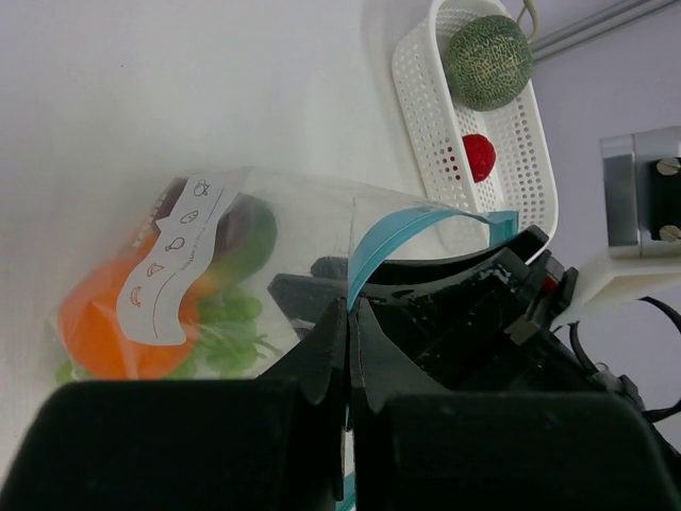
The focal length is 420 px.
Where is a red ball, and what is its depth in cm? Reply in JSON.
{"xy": [481, 153], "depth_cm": 54.8}
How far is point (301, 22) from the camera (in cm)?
44.5
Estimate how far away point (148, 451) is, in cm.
3.1
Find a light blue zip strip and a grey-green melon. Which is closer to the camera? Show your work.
Light blue zip strip: at (400, 226), depth ≈ 15.8 cm
Grey-green melon: at (487, 55), depth ≈ 52.2 cm
Compare the depths: 15.8 < 52.2
Closer: light blue zip strip
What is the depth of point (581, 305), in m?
0.154
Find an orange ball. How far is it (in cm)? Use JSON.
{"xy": [96, 341], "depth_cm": 24.3}
